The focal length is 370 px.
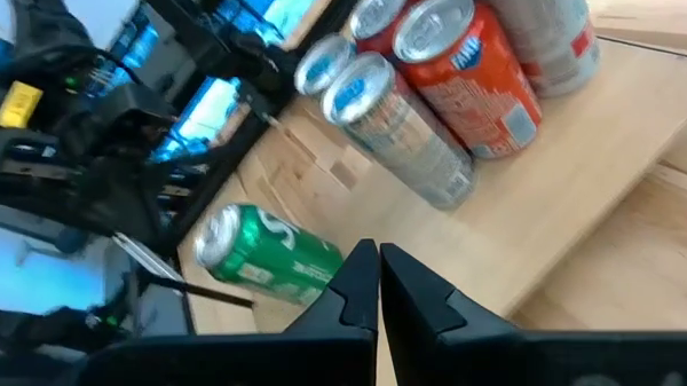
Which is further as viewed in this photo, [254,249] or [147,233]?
[147,233]

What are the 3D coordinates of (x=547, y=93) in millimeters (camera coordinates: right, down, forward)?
(157, -77, 280)

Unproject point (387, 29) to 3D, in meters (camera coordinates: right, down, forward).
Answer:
(0.031, -0.114, 0.258)

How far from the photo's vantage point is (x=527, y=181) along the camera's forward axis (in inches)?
10.77

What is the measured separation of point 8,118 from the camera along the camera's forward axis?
0.322 m

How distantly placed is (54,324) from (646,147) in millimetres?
893

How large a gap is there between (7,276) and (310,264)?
123.53 inches

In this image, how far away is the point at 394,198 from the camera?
0.352 m

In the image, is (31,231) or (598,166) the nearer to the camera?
(598,166)

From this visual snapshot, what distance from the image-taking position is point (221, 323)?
0.525 metres

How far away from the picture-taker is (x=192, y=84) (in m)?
0.969

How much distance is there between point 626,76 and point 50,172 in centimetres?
44.5

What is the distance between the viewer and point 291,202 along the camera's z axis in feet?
1.757

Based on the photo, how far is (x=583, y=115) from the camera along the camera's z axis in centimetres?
26.6

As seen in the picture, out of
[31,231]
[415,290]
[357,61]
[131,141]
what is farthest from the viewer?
[31,231]

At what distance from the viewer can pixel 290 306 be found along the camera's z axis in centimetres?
38.4

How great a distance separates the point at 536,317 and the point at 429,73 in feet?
0.639

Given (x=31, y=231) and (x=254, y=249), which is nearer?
(x=254, y=249)

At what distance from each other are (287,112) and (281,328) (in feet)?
1.280

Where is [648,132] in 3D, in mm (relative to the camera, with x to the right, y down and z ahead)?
(198, -39, 235)

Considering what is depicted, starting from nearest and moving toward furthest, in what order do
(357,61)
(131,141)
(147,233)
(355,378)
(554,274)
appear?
(355,378) → (357,61) → (554,274) → (147,233) → (131,141)

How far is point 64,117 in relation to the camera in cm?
33.6

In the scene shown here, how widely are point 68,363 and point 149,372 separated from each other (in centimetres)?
84.2
